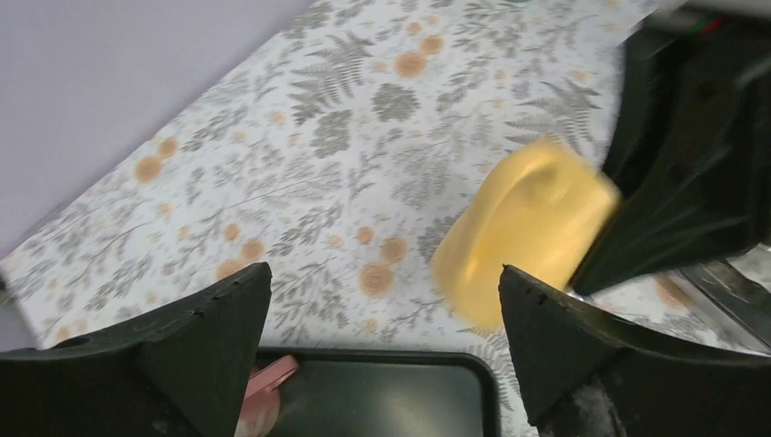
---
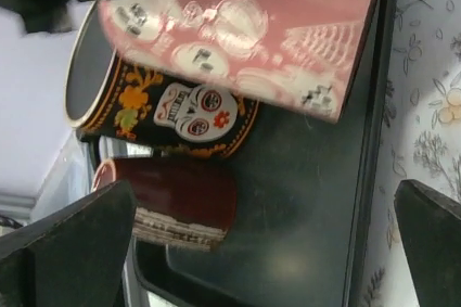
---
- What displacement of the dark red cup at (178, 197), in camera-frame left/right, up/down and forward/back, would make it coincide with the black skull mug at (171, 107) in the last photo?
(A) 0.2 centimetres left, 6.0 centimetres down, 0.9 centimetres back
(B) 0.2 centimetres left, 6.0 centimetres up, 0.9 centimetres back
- (B)
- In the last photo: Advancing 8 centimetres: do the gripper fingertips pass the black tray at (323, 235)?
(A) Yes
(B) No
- (A)
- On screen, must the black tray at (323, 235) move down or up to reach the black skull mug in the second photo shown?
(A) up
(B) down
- (A)
